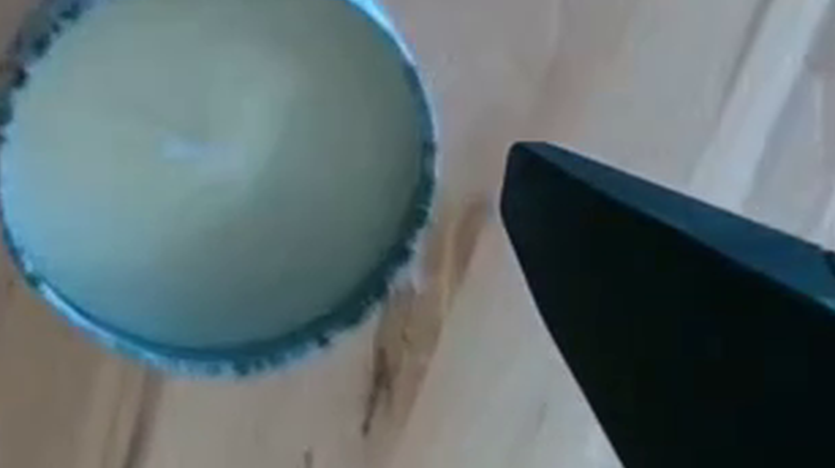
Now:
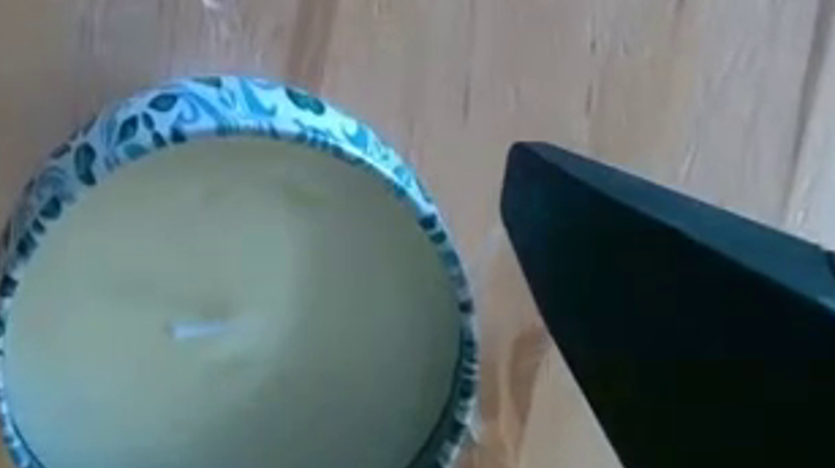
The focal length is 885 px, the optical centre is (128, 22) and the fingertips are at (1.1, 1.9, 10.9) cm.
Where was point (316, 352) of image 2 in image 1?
[287, 179]
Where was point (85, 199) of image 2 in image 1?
[102, 12]
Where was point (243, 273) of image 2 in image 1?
[232, 101]
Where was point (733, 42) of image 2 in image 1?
out of view
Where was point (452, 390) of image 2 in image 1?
[408, 219]
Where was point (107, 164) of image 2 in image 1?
out of view
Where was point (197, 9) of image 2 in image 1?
out of view
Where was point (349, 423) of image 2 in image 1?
[312, 243]
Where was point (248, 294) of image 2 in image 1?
[234, 122]
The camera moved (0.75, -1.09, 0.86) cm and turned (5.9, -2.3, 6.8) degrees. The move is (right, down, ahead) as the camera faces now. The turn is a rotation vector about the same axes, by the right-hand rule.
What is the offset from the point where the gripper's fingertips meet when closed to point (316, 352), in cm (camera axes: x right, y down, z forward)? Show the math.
In image 1: (287, 179)
Lens distortion: small
With the camera's turn undone = (287, 179) rotated by (-5.9, 2.3, -6.8) degrees = (352, 254)
Disparity in y = 254 - 352 = -98 px
Pixels from centre = 254 - 22 = 232 px
Depth = (focal length * move down - pixels from centre * move ahead) / disparity = (885 * (-1.09) - 232 * 0.86) / (-98) = (-964.65 - 199.52) / (-98) = -1164.17 / (-98) = 11.9 cm
Right of the camera = (x - centre x) * depth / focal length = (316 - 128) * 11.9 / 885 = 2.5 cm
Down from the camera = (y - centre y) * depth / focal length = (352 - 22) * 11.9 / 885 = 4.4 cm
Offset = (right, down, depth) - fingertips = (2.5, 4.4, 11.9) - (1.1, 1.9, 10.9) = (1.4, 2.5, 1.0) cm
If I closed now, would that point be between the fingertips? no
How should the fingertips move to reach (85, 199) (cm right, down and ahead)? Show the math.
In image 1: (102, 12)
Lens distortion: small
With the camera's turn undone = (102, 12) rotated by (-5.9, 2.3, -6.8) degrees = (142, 104)
Disparity in y = 104 - 199 = -95 px
Pixels from centre = 104 - 22 = 82 px
Depth = (focal length * move down - pixels from centre * move ahead) / disparity = (885 * (-1.09) - 82 * 0.86) / (-95) = (-964.65 - 70.52) / (-95) = -1035.17 / (-95) = 10.9 cm
Right of the camera = (x - centre x) * depth / focal length = (85 - 128) * 10.9 / 885 = -0.5 cm
Down from the camera = (y - centre y) * depth / focal length = (199 - 22) * 10.9 / 885 = 2.2 cm
Offset = (right, down, depth) - fingertips = (-0.5, 2.2, 10.9) - (1.1, 1.9, 10.9) = (-1.6, 0.3, 0.0) cm
If I closed now, would that point be between the fingertips? yes
